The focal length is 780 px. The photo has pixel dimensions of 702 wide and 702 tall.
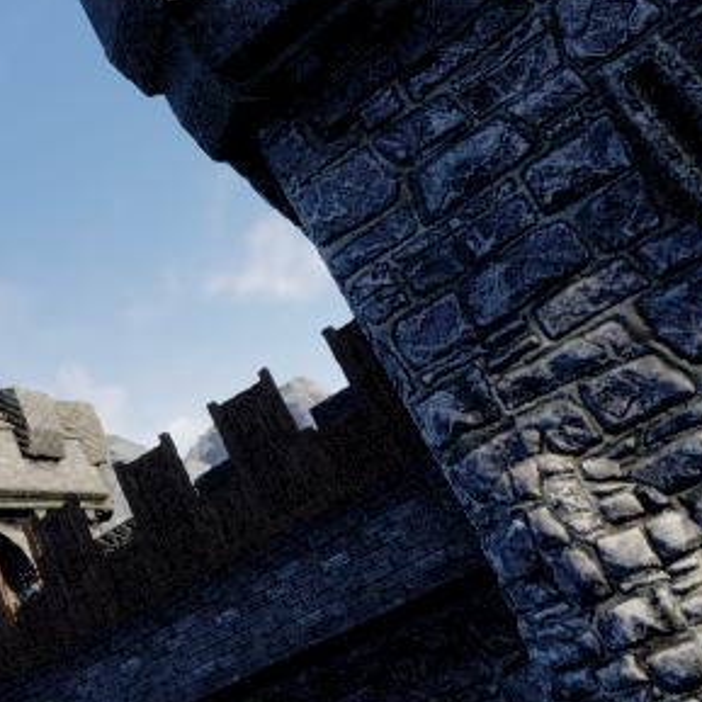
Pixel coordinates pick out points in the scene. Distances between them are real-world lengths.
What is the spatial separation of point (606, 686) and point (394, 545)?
4030 millimetres

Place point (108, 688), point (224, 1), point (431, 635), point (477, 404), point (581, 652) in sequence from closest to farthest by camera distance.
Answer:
1. point (581, 652)
2. point (477, 404)
3. point (224, 1)
4. point (431, 635)
5. point (108, 688)

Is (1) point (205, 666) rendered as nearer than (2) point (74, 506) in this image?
Yes

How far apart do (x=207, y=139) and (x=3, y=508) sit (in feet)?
35.3

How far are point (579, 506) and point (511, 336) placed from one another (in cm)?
170

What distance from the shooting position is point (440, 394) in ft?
26.2

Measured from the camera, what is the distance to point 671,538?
23.2 feet

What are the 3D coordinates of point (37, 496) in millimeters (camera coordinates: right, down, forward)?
(-7463, 3459, 17219)

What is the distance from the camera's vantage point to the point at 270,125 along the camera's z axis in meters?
9.20

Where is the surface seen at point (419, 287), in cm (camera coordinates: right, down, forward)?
(61, -60, 828)

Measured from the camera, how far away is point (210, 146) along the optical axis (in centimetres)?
933

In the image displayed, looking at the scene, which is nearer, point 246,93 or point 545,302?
point 545,302

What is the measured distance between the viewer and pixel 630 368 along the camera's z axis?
7.58 metres

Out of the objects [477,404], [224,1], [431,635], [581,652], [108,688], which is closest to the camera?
[581,652]

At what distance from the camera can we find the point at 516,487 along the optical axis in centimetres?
749

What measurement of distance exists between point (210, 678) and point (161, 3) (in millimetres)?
8975

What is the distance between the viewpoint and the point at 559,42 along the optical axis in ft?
27.4

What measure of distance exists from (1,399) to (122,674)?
9224mm

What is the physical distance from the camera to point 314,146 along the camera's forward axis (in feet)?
29.3

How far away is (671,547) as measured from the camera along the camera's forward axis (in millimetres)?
7042

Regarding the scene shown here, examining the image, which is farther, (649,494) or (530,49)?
(530,49)

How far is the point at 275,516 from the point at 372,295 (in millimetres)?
4025

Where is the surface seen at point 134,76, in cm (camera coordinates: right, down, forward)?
(-276, -341, 979)
